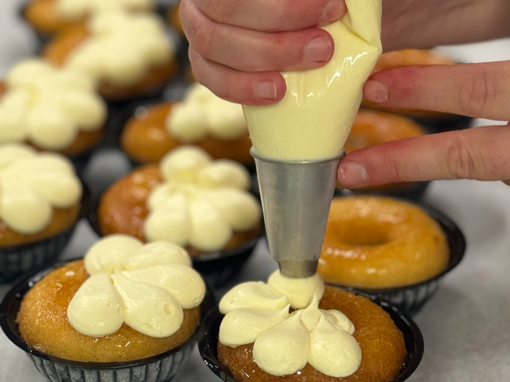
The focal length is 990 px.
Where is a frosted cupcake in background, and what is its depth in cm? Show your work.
Pixel: (189, 128)
Edge pixels: (122, 131), (246, 125)
Span in pixels = sqrt((246 - 122)^2 + (131 - 125)^2) = 124 px
Real span: about 6.9 cm
Distance = focal length * real span / span in pixels = 990 * 6.9 / 124 = 55.1 cm
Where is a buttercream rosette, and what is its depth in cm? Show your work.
Pixel: (134, 288)
Edge pixels: (69, 302), (200, 276)
Span in pixels = sqrt((200 - 69)^2 + (302 - 276)^2) = 134 px
Real span: about 5.1 cm
Distance = focal length * real span / span in pixels = 990 * 5.1 / 134 = 37.7 cm
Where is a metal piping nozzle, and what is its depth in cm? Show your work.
Pixel: (296, 210)
Edge pixels: (296, 161), (297, 277)
Span in pixels = sqrt((297 - 296)^2 + (277 - 161)^2) = 116 px
Real span: about 4.1 cm
Distance = focal length * real span / span in pixels = 990 * 4.1 / 116 = 35.0 cm
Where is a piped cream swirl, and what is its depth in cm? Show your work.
Pixel: (289, 329)
Edge pixels: (219, 301), (360, 356)
Span in pixels = sqrt((360 - 219)^2 + (356 - 301)^2) = 151 px
Real span: about 5.5 cm
Distance = focal length * real span / span in pixels = 990 * 5.5 / 151 = 36.1 cm
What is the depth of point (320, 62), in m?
0.322
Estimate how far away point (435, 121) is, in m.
0.583
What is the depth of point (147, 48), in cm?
65.6
